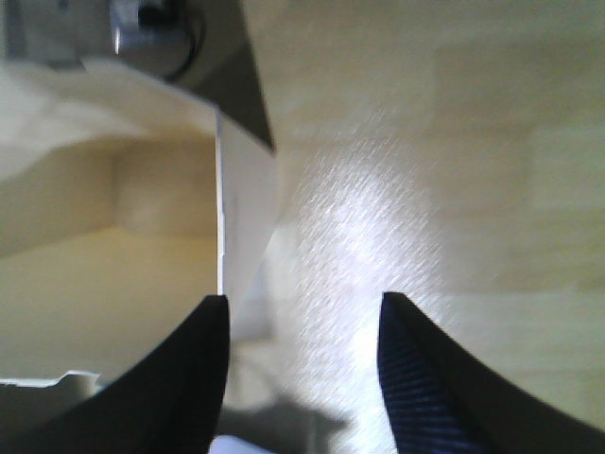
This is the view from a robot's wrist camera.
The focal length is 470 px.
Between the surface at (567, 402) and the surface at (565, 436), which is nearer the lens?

surface at (565, 436)

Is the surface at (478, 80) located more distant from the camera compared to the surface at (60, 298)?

Yes.

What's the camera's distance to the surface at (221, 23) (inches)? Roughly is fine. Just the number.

28

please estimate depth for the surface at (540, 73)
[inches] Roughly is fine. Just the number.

27

